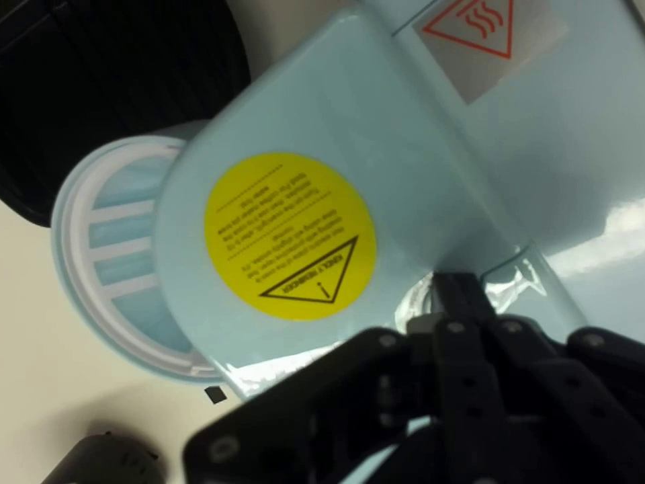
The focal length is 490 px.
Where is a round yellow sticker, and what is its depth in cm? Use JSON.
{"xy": [288, 226], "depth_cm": 17.6}
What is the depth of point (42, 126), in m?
0.41
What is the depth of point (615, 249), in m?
0.16
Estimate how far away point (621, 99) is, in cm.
14.7
